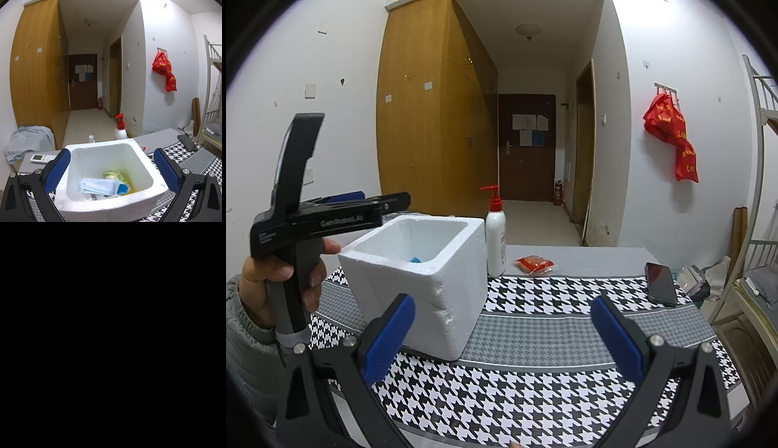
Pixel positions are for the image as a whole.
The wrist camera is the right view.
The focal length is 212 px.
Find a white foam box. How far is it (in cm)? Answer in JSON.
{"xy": [419, 286], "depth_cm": 20.9}
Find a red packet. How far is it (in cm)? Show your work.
Location: (534, 264)
Edge pixels: (521, 269), (550, 260)
Size in the image = sqrt((550 - 521)^2 + (269 - 260)^2) = 30 px
Real size: about 7.1 cm
Depth = focal length * real size / size in the image = 212 * 7.1 / 30 = 50.2 cm
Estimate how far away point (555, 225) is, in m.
2.851
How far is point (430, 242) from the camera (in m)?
0.373
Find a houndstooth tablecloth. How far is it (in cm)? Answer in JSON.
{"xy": [537, 379], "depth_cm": 23.7}
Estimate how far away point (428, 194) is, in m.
1.507
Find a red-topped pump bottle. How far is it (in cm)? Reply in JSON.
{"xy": [496, 238], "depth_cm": 43.4}
